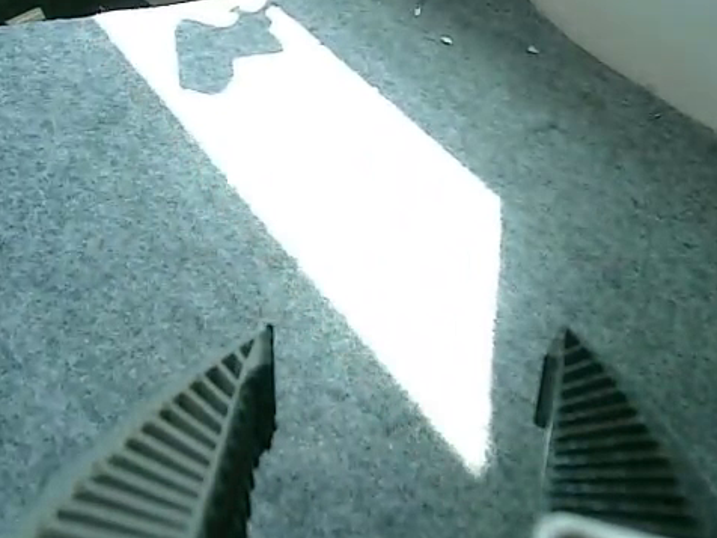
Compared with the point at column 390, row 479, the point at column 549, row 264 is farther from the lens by 10 centimeters.
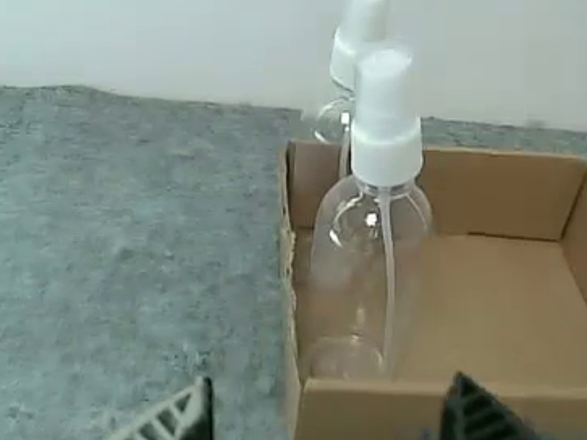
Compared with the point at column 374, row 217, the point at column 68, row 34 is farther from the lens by 22 centimeters.
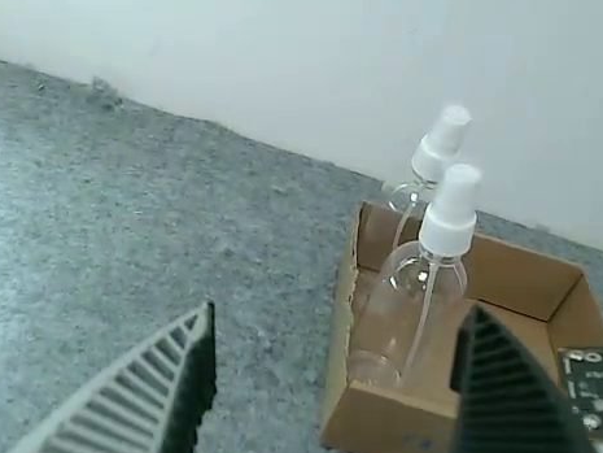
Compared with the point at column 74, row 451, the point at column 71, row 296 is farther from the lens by 25 centimeters.
